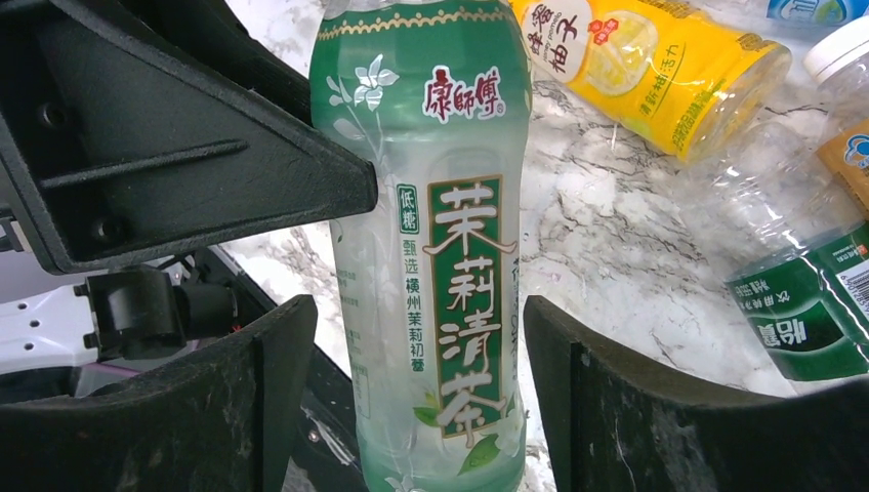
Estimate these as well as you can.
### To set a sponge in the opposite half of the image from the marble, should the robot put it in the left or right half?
left

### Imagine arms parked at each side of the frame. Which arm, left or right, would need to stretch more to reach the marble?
left

